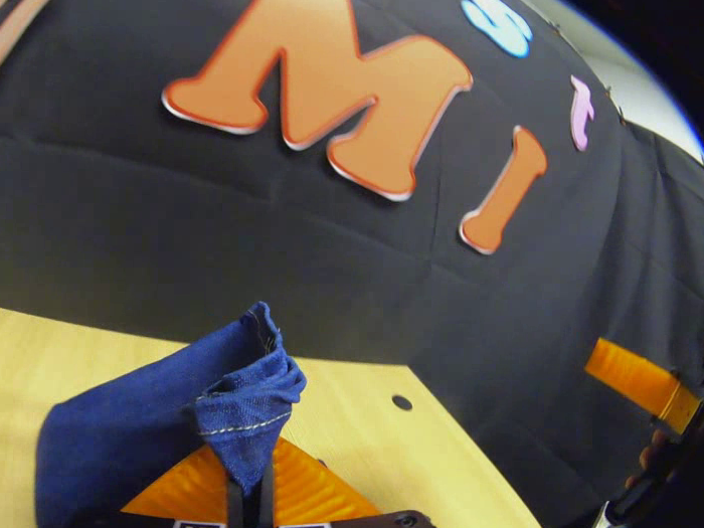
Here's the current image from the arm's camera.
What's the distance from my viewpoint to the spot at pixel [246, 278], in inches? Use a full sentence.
In this image, the depth of the spot at pixel [246, 278] is roughly 20.5 inches.

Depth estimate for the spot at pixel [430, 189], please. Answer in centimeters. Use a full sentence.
In this image, the depth of the spot at pixel [430, 189] is roughly 54.8 centimeters.

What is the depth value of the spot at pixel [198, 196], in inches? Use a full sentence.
The distance from the camera to the spot at pixel [198, 196] is 16.0 inches.

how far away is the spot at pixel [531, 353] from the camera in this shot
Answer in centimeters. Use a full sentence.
Measured from the camera, the spot at pixel [531, 353] is 82.5 centimeters away.

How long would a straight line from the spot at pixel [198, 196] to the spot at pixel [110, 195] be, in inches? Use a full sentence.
The spot at pixel [198, 196] and the spot at pixel [110, 195] sit about 5.1 inches from each other.

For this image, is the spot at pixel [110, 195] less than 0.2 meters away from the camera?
no

